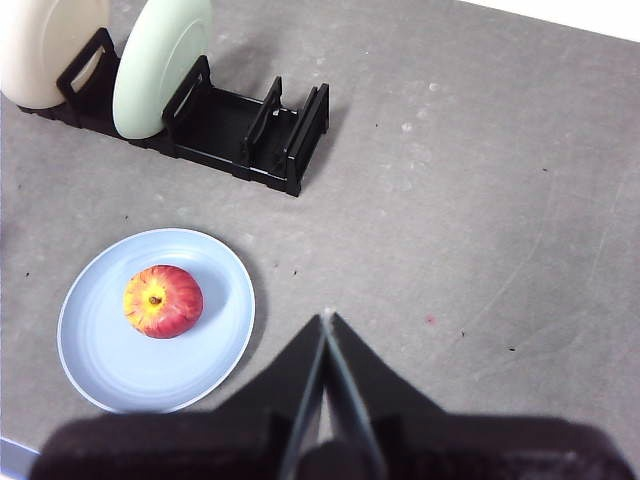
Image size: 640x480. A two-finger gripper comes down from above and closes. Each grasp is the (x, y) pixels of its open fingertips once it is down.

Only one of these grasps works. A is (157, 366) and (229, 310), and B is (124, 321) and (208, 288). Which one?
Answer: B

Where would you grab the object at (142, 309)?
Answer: [[131, 337], [202, 275]]

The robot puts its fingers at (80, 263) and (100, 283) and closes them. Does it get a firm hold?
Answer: Yes

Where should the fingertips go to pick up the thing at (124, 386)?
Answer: [[167, 266], [173, 217]]

